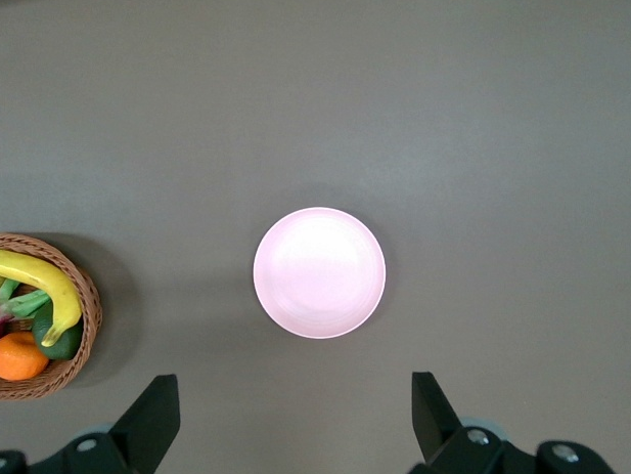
> So how far away from us is the banana located at [43, 285] in this picture?
22.4 inches
> the depth at the pink plate located at [319, 272]?
23.9 inches
> At what distance from the camera does the point at [583, 289] appear?
23.3 inches
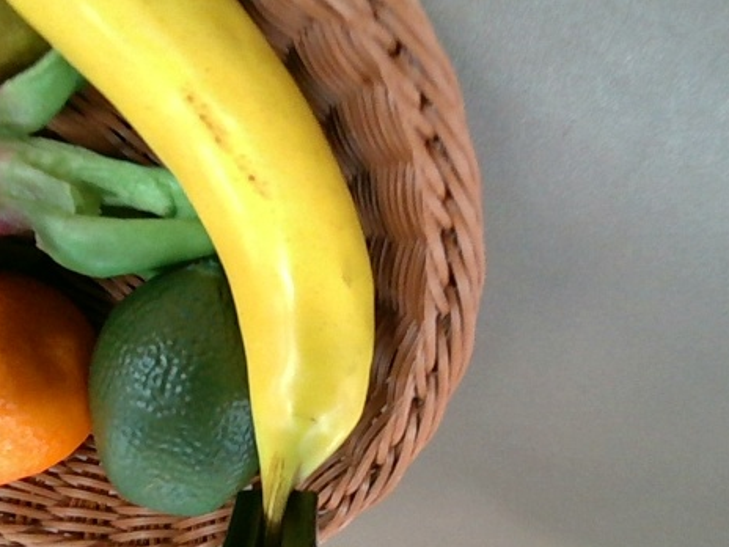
> So how far away from us is the point at [685, 282] in this picture?
9.2 inches
> the depth at the green fruit located at [173, 393]?
6.6 inches
> At what distance from the camera does the point at [619, 126] appear?
8.4 inches
